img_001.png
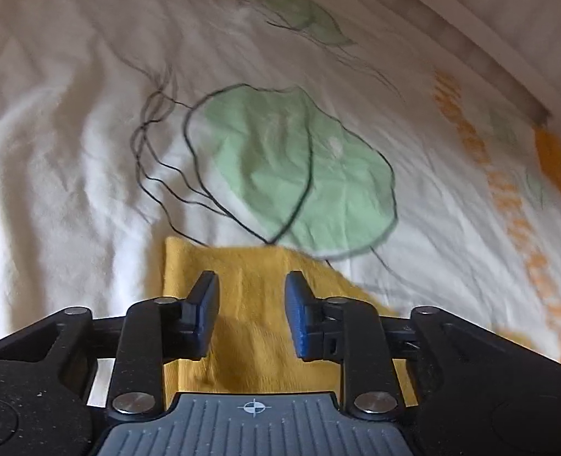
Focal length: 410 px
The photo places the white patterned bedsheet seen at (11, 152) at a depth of 21.5 centimetres.
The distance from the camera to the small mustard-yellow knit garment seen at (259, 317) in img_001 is 24.1 centimetres.
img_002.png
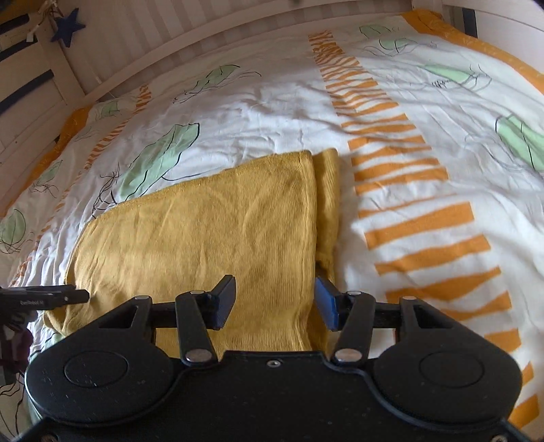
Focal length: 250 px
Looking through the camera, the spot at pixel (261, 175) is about 27.6 centimetres away.
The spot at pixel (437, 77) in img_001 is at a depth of 97.6 centimetres.
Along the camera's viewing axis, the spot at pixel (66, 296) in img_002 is 21.4 centimetres out.
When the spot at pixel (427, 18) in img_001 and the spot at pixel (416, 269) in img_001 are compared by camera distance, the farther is the spot at pixel (427, 18) in img_001.
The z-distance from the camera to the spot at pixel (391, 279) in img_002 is 16.7 centimetres.
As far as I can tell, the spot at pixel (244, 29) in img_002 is 89.3 centimetres from the camera.
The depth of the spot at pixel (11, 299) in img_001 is 16.8 centimetres.
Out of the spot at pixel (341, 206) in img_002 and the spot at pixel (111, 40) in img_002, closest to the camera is the spot at pixel (341, 206) in img_002.
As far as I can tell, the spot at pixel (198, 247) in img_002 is 24.6 centimetres from the camera.
